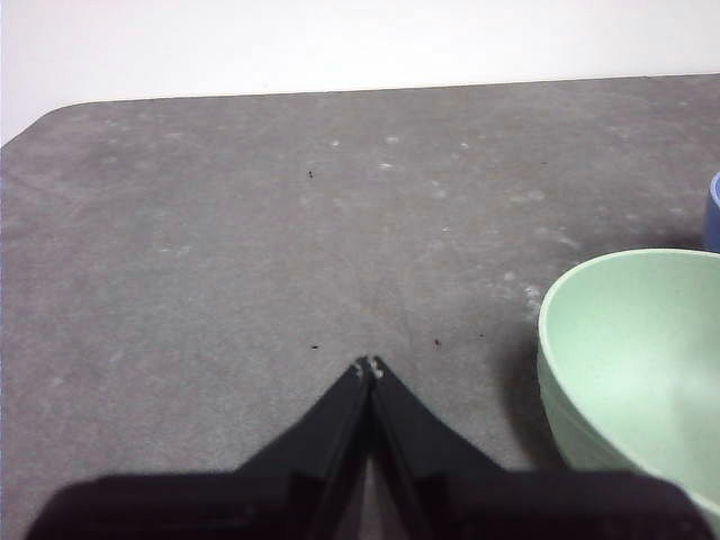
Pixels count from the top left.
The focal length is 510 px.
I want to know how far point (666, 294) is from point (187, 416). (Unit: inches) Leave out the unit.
10.0
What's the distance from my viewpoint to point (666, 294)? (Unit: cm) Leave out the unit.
25.6
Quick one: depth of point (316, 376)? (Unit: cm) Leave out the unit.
29.2
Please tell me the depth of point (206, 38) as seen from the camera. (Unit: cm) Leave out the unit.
69.6
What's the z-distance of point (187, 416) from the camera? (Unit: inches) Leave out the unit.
10.6
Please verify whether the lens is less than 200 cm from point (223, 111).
yep
